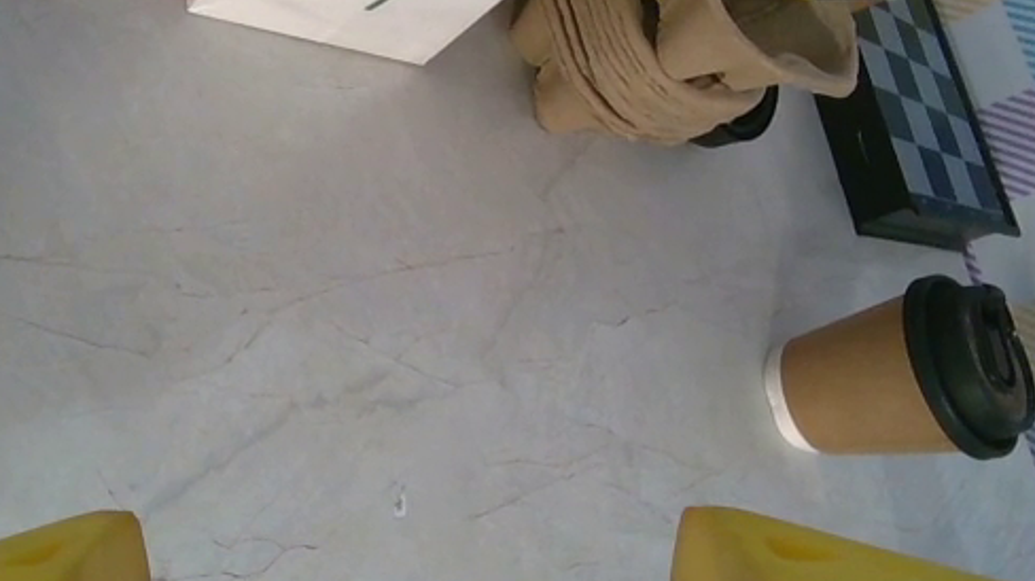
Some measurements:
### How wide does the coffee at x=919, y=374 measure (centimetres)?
7.7 centimetres or so.

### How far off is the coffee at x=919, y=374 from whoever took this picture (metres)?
Roughly 0.377 metres.

